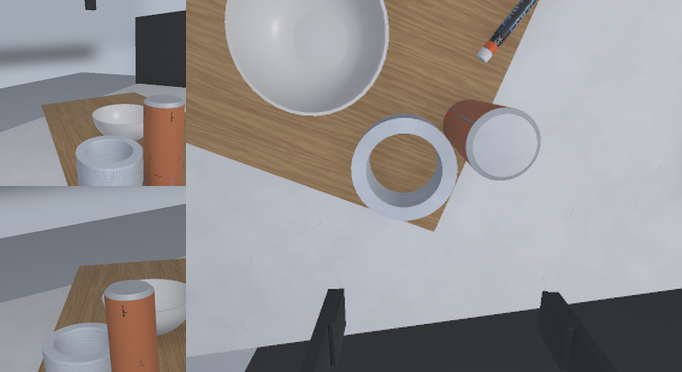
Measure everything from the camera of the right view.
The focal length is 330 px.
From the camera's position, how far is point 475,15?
0.34 meters

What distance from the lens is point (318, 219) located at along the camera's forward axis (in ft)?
1.27

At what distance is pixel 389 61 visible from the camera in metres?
0.34

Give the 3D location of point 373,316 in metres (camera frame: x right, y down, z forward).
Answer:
(-0.082, 0.171, 0.433)

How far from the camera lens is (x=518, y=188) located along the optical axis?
0.40 meters

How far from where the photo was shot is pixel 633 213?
426mm

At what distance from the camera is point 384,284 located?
0.42 metres

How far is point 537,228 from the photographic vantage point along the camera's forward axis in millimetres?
419

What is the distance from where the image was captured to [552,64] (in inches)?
14.33

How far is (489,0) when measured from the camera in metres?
0.34

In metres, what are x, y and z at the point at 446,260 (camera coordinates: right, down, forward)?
(0.013, 0.093, 0.420)

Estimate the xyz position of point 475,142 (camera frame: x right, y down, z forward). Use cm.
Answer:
(2.8, -3.0, 23.9)
